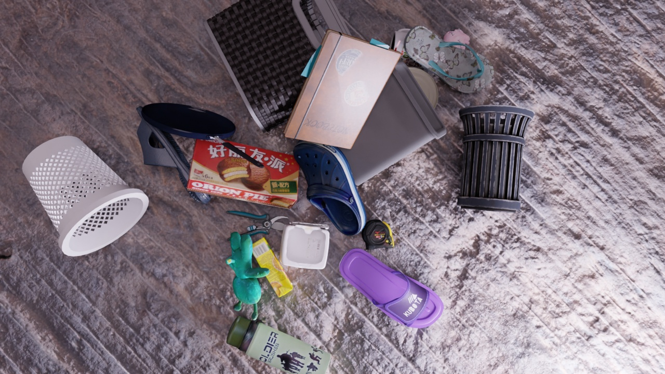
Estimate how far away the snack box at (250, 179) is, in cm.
105.6
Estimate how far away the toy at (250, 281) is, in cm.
106.0
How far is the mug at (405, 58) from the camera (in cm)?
115.1
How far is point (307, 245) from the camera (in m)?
1.004
